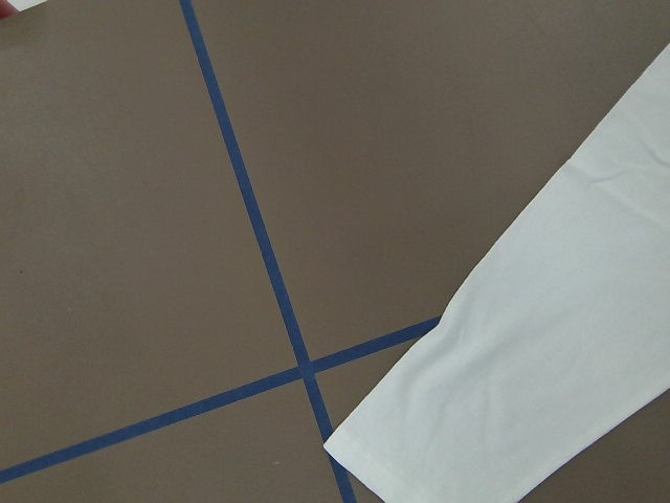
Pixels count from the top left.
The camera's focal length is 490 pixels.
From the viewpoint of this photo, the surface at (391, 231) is 15.7 in away.
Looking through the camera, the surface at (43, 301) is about 16.3 in away.
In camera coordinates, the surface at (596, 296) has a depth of 14.9 in.
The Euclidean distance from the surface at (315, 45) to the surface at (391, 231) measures 7.0 in.
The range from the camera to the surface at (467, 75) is 16.2 in.
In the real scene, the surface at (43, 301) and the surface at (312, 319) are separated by 9.1 in, point to point.
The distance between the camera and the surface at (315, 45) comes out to 16.8 in.
